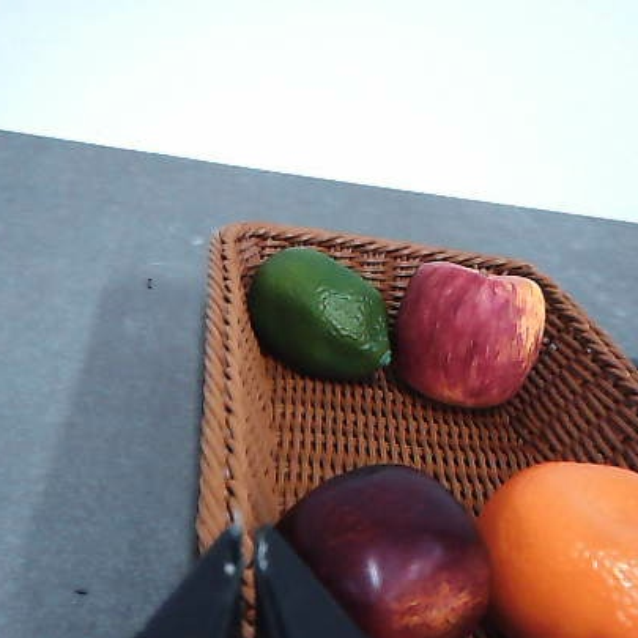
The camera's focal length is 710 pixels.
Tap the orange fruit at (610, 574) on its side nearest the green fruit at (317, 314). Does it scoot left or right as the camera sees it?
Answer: Right.
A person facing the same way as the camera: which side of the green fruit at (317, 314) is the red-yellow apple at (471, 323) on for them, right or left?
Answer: Right.
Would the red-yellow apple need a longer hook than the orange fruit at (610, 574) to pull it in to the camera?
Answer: Yes.
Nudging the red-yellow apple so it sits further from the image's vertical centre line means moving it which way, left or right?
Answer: Right.
